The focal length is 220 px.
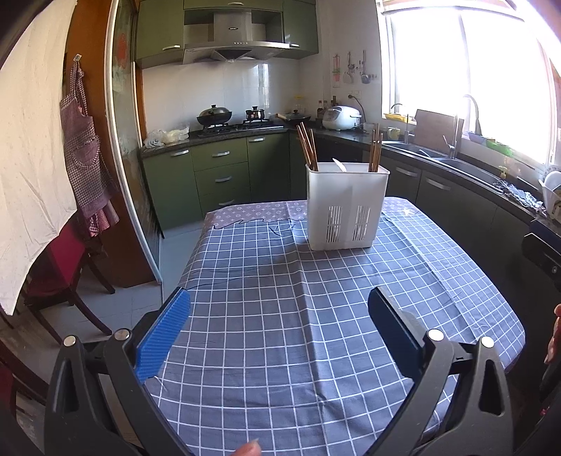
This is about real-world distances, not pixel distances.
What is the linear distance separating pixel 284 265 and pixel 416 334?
12.89 inches

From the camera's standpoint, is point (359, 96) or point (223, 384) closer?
point (223, 384)

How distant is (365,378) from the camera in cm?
19.8

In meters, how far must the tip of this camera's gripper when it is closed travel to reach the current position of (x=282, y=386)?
0.161

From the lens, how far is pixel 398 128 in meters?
1.359

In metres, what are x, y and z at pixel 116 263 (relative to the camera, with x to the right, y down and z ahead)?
(-1.101, 0.228, 1.151)

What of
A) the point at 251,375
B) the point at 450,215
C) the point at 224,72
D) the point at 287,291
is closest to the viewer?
the point at 251,375

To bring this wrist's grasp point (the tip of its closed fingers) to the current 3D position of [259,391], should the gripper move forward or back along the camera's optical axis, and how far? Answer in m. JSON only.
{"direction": "forward", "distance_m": 0.065}

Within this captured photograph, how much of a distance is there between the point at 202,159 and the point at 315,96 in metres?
1.385

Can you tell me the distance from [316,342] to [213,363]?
135 millimetres

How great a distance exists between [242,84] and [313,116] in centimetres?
83.9

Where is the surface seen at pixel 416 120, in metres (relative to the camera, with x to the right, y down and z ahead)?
(0.997, -0.790, 1.175)

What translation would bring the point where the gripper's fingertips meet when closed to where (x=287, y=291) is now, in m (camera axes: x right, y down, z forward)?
(0.015, 0.063, 0.203)

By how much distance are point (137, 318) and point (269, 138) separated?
5.660 ft

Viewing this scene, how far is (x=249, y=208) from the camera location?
0.593 metres

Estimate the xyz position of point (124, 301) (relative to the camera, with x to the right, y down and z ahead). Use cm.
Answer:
(-105.9, 48.9, 115.2)

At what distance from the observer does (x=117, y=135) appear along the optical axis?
0.894 meters

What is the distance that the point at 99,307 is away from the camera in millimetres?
1071

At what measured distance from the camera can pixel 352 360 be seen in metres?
0.223

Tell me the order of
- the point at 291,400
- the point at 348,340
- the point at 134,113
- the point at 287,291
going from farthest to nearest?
the point at 134,113 → the point at 287,291 → the point at 348,340 → the point at 291,400

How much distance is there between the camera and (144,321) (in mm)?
75

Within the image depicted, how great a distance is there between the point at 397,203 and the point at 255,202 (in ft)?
5.166

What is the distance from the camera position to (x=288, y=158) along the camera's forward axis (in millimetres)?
1956

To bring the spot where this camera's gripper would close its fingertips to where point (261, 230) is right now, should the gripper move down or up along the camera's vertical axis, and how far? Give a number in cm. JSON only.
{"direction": "up", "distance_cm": 3.3}

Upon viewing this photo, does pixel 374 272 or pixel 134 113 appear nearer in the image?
pixel 374 272

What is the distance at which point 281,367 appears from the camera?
0.223 m

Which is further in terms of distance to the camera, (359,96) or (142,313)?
(359,96)
